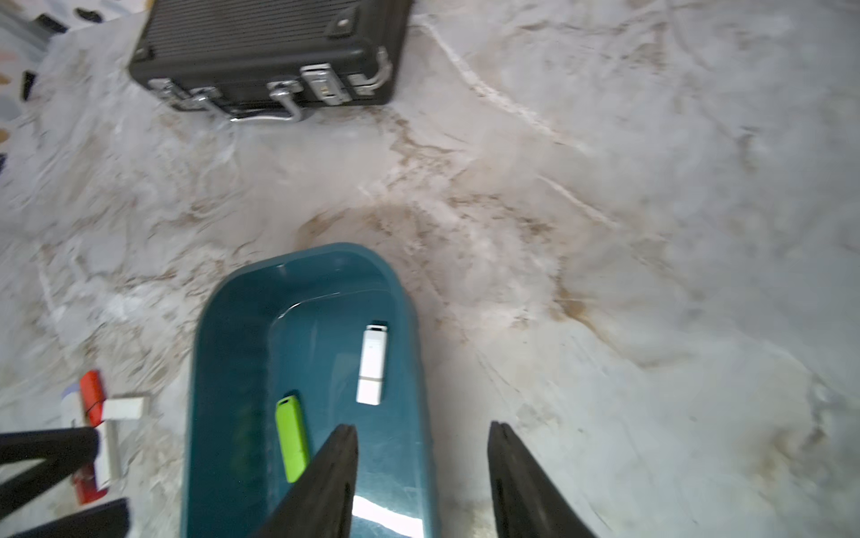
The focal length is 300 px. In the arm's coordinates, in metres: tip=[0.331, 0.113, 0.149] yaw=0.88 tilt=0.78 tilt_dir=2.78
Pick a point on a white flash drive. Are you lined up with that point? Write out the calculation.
White flash drive: pixel (371, 366)
Spot straight below the gripper: (481, 392)
Error right in the picture ≈ -0.082 m
Error up in the picture ≈ 0.016 m
Picture right, in the arm's axes = (cos(yaw), sin(yaw)) = (cos(0.88), sin(0.88)) = (0.637, 0.771)
Picture up, in the arm's axes = (-sin(yaw), cos(yaw)) = (-0.771, 0.637)
Move = error right * picture right + error up * picture up = -0.082 * (0.637, 0.771) + 0.016 * (-0.771, 0.637) = (-0.065, -0.053) m
New position = tip + move = (0.331, 0.113) + (-0.065, -0.053) = (0.266, 0.060) m
Length of the move = sqrt((-0.065)^2 + (-0.053)^2) = 0.084 m
Lined up (within 0.02 m)? 0.084 >= 0.02, so no
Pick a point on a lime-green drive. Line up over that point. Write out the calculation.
Lime-green drive: pixel (288, 411)
Spot straight below the gripper: (481, 392)
Error right in the picture ≈ -0.154 m
Error up in the picture ≈ -0.019 m
Picture right, in the arm's axes = (cos(yaw), sin(yaw)) = (cos(0.88), sin(0.88)) = (0.637, 0.771)
Picture up, in the arm's axes = (-sin(yaw), cos(yaw)) = (-0.771, 0.637)
Move = error right * picture right + error up * picture up = -0.154 * (0.637, 0.771) + (-0.019) * (-0.771, 0.637) = (-0.083, -0.131) m
New position = tip + move = (0.331, 0.113) + (-0.083, -0.131) = (0.248, -0.018) m
Length of the move = sqrt((-0.083)^2 + (-0.131)^2) = 0.155 m
Lined up already (within 0.02 m)? 0.155 >= 0.02, so no
